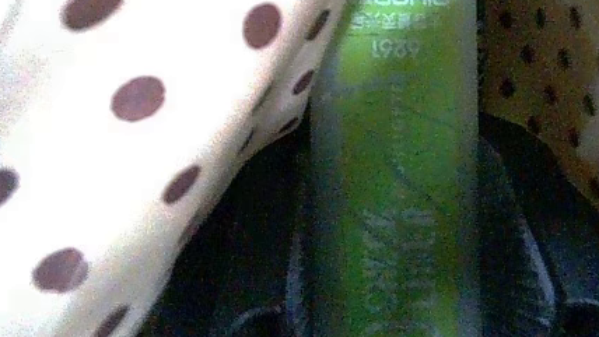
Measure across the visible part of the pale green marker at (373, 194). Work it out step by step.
Real size ~ 2.2 cm
Opposite edges: (318, 194), (472, 194)
Size in pixels = 472 - 318 = 154 px
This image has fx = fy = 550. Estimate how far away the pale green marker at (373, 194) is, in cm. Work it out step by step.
Distance from the camera = focal length * real size / size in pixels = 550 * 2.2 / 154 = 7.9 cm
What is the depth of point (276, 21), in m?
0.07
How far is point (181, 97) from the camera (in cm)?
6.2
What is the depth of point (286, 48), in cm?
7.0
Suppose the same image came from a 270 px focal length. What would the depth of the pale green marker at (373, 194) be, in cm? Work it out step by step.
Distance from the camera = focal length * real size / size in pixels = 270 * 2.2 / 154 = 3.9 cm
